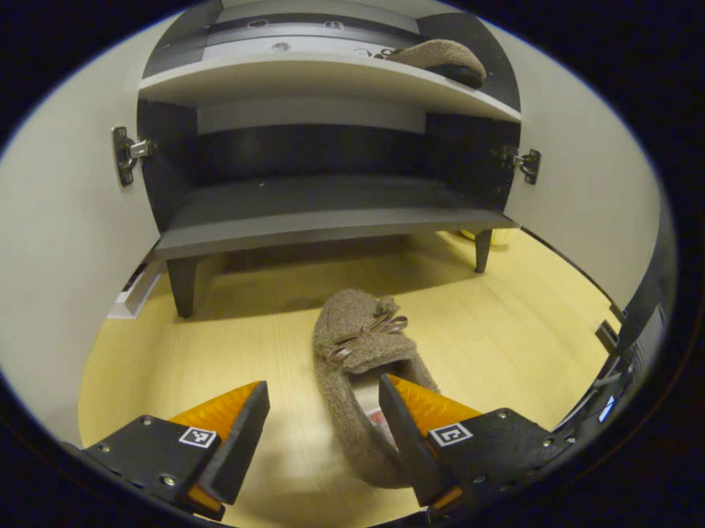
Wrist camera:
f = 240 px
Where along the depth axis is the surface at column 300, row 226, counting from the camera (centimetres)? Roughly is fine. Don't use digits.
Answer: twenty-two centimetres
Which is nearer in depth, the surface at column 287, row 314 or the surface at column 444, row 401?
Answer: the surface at column 444, row 401
the surface at column 211, row 129 or the surface at column 208, row 352 nearer to camera
Answer: the surface at column 208, row 352
